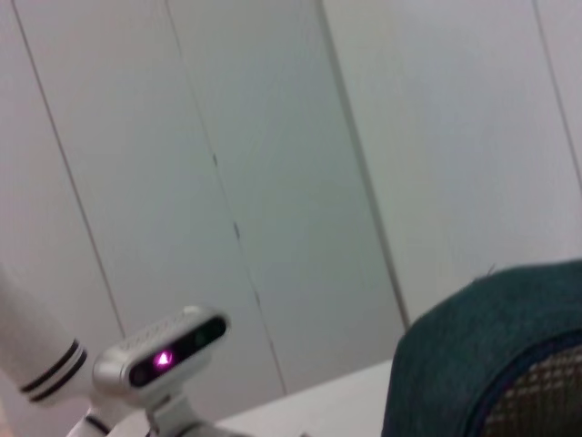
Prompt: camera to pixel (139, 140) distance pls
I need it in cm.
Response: 139 cm.

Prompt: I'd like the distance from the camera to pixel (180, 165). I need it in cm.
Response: It's roughly 140 cm from the lens.

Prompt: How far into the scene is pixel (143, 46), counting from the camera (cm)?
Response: Estimated at 138 cm.

